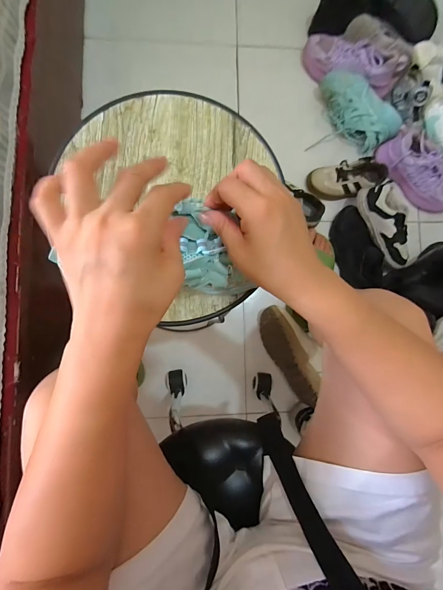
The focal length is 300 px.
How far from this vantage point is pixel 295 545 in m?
0.34

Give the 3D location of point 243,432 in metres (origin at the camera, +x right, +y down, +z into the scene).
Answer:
(0.034, 0.216, 0.467)

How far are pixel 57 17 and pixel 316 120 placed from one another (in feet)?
2.10

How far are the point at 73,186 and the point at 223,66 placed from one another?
860 millimetres

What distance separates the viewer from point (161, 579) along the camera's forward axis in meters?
0.30

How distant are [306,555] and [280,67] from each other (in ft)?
3.50

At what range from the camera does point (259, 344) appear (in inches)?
30.39

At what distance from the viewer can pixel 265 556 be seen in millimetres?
327

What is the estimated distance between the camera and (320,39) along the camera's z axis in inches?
30.59

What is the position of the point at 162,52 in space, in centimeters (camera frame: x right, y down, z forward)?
(-15.9, -65.7, 80.5)

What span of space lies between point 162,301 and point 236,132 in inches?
10.60

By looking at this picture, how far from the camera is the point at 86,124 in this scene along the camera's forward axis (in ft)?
1.17

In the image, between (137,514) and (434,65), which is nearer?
(137,514)

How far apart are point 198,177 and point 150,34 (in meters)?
0.72

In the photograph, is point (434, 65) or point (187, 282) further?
point (434, 65)

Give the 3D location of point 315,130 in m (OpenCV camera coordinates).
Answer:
(0.261, -0.456, 0.824)

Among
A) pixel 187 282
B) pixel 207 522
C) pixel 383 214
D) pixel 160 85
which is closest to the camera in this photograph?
pixel 187 282

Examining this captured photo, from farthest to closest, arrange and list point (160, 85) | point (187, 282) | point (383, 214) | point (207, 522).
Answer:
point (160, 85)
point (383, 214)
point (207, 522)
point (187, 282)

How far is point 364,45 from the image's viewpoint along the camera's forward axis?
746 millimetres

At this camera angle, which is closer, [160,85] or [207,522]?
[207,522]

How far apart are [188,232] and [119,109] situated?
199 millimetres

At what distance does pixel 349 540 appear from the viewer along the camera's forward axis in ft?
1.09

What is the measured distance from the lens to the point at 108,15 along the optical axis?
761 mm
